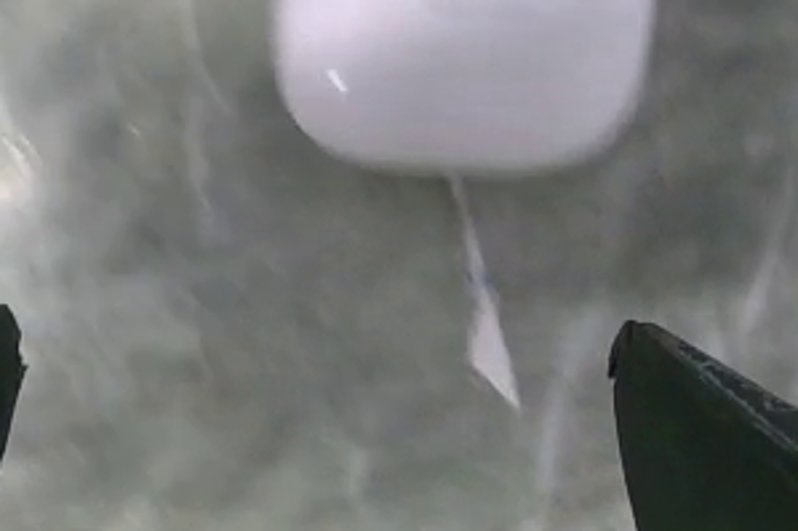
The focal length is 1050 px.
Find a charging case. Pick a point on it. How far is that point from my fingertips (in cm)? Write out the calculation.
Where the fingertips would meet: at (315, 339), depth ≈ 14.9 cm
Charging case: at (465, 9), depth ≈ 14.2 cm
Ahead = object depth − fingertip depth = 14.2 − 14.9 = -0.7 cm
Right of the fingertips ≈ 2.1 cm
Down from the fingertips ≈ -4.6 cm
Distance = √(ahead² + right² + down²) = √((-0.7)² + 2.1² + (-4.6)²) = 5.1 cm
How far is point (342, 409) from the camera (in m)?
0.192
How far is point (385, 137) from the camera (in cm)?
15.3
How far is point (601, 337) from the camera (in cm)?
18.9
